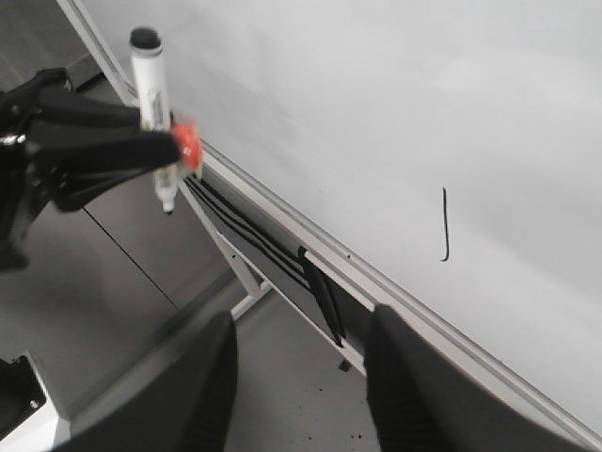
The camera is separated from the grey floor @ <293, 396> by 1259 mm.
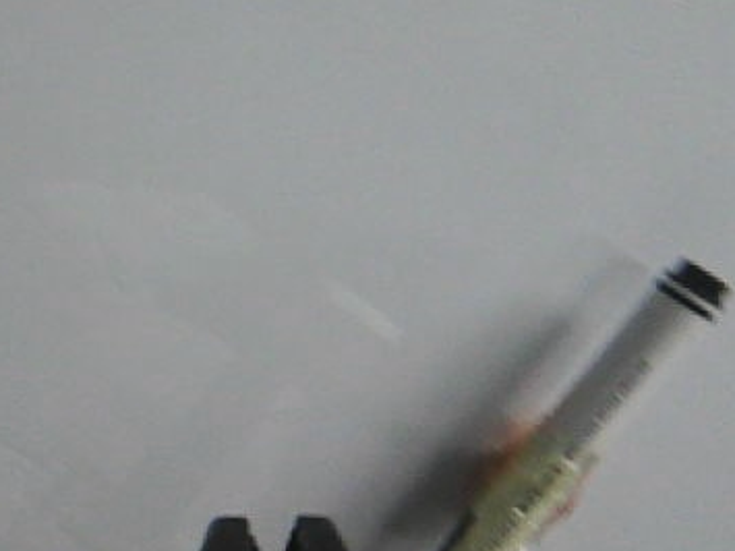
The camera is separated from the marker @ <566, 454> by 260 mm.
